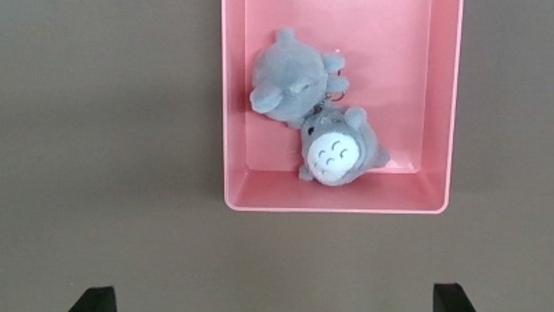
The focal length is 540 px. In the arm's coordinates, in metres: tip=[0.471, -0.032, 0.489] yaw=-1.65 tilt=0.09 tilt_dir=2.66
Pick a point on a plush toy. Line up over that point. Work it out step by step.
Plush toy: at (294, 76)
Going straight down, the gripper lands at: (310, 76)
Offset right in the image ≈ -0.017 m
Offset up in the image ≈ 0.001 m
Image right, in the arm's axes = (cos(yaw), sin(yaw)) = (cos(-1.65), sin(-1.65)) = (-0.079, -0.997)
Image up, in the arm's axes = (-sin(yaw), cos(yaw)) = (0.997, -0.079)
Move = offset right * image right + offset up * image up = -0.017 * (-0.079, -0.997) + 0.001 * (0.997, -0.079) = (0.002, 0.017) m
Target = tip + move = (0.471, -0.032) + (0.002, 0.017) = (0.473, -0.015) m
Distance to move = sqrt(0.002^2 + 0.017^2) = 0.017 m
Already lined up (within 0.02 m)? 0.017 < 0.02, so yes
